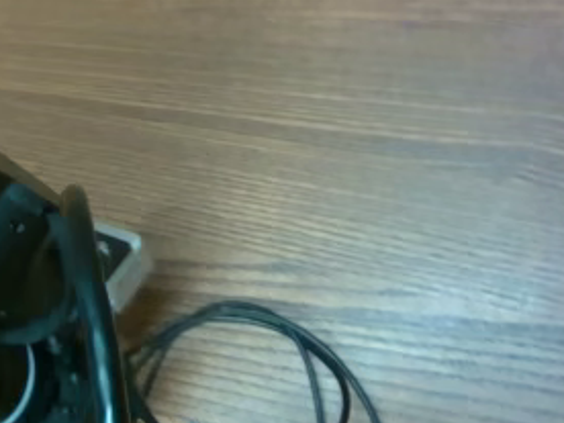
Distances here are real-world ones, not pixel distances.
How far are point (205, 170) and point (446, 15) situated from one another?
0.617ft

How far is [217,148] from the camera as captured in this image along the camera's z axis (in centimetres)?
47.9

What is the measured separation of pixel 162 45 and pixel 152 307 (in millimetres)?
203

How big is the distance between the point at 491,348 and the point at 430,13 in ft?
0.733

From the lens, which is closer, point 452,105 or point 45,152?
point 452,105

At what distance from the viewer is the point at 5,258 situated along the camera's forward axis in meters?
0.239

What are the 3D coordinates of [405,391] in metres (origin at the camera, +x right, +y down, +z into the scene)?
(0.071, 0.107, 0.413)

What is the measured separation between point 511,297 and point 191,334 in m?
0.195

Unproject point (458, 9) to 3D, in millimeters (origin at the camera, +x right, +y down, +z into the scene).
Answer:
(111, -132, 480)

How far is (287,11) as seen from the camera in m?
0.501

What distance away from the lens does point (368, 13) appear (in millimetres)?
489

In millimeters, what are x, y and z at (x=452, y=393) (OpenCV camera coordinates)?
(96, 107, 410)

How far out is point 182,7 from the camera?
517mm

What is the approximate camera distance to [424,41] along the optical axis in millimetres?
477

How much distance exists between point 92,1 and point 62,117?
103mm

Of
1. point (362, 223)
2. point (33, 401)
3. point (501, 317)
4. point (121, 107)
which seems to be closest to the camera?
point (33, 401)

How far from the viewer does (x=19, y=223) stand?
0.240 meters

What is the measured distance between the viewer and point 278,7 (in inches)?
19.81

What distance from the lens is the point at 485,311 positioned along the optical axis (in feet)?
1.379

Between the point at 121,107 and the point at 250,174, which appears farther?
the point at 121,107

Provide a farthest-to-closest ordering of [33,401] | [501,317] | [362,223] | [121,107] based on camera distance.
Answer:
[121,107] > [362,223] > [501,317] > [33,401]

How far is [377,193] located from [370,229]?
0.081 feet

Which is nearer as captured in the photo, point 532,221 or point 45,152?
point 532,221
